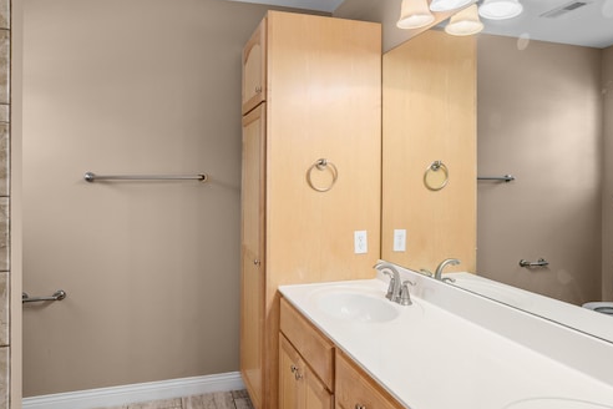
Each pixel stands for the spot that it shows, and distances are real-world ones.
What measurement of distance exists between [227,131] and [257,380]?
1.47 m

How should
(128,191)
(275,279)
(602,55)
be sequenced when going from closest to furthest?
1. (602,55)
2. (275,279)
3. (128,191)

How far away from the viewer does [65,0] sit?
7.93ft

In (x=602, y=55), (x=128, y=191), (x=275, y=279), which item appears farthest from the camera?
(x=128, y=191)

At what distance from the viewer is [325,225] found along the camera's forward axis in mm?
2192

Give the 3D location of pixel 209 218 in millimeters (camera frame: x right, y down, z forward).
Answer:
(-598, 91, 2665)

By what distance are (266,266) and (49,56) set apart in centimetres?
167

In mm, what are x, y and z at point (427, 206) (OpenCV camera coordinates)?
(562, 12, 2037)

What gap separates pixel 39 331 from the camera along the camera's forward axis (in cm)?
238

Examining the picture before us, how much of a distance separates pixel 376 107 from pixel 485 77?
2.25 ft

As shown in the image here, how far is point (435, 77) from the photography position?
1979 millimetres

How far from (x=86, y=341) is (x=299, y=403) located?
144 centimetres

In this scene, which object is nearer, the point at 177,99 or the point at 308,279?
the point at 308,279

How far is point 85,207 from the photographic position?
244cm

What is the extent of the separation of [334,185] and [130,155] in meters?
1.23

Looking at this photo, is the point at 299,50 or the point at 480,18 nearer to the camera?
the point at 480,18

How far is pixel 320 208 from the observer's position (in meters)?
2.18

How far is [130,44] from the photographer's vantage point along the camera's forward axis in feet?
8.29

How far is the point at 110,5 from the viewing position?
2.50 metres

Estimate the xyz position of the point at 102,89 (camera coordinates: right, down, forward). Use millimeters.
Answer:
(-1162, -654, 2472)

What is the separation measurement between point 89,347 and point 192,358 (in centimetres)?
60

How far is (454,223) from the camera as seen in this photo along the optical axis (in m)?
1.86

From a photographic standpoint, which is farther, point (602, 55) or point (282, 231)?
point (282, 231)
